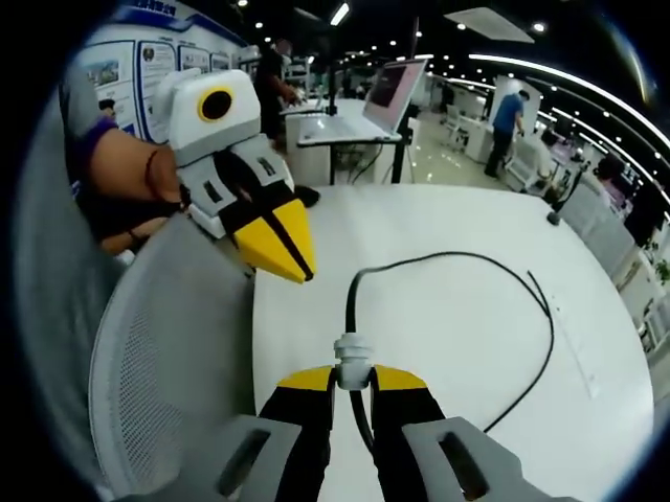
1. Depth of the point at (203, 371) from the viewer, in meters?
0.205 meters.
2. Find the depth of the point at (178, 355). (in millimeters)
184 millimeters.
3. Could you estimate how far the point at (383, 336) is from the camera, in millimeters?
301 millimeters.
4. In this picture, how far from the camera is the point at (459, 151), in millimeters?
3660 millimeters.
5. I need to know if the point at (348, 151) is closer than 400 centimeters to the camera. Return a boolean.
True
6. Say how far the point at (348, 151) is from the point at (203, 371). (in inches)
111.5 inches.
